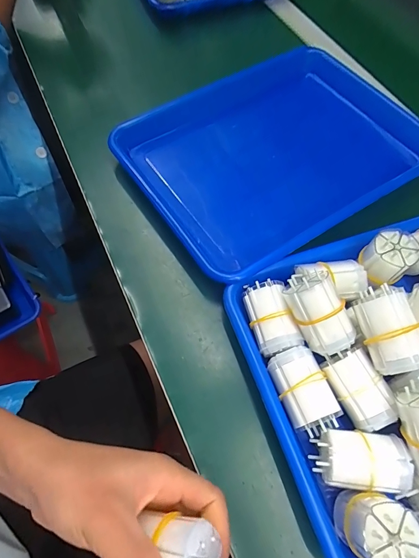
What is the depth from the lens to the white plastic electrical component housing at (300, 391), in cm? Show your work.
Opposite edges: (284, 350), (324, 430)
Actual span across the line of sight ≈ 7.1 cm
Span in pixels = √((324 - 284)² + (430 - 350)²) = 89 px
Focal length ≈ 340 px
Distance = focal length · actual span / span in pixels = 340 · 7.1 / 89 = 27.1 cm
